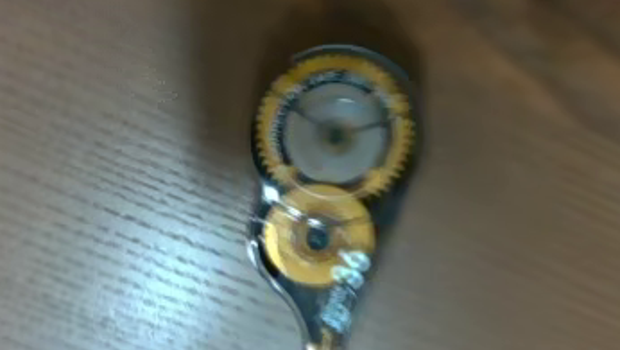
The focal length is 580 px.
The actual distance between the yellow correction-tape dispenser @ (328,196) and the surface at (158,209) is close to 49 millimetres.
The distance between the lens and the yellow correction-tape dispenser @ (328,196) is 152 millimetres.
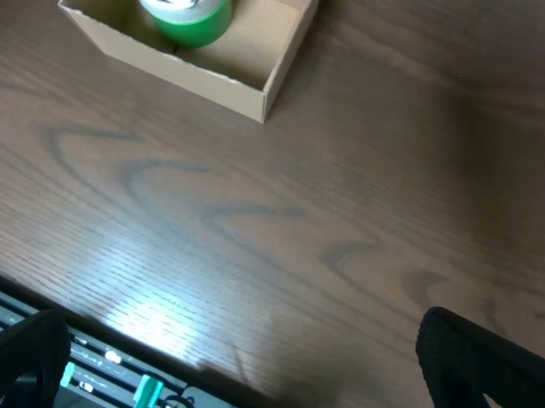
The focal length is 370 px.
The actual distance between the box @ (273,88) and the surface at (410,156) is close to 170 millimetres.
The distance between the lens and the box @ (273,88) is 326 millimetres.
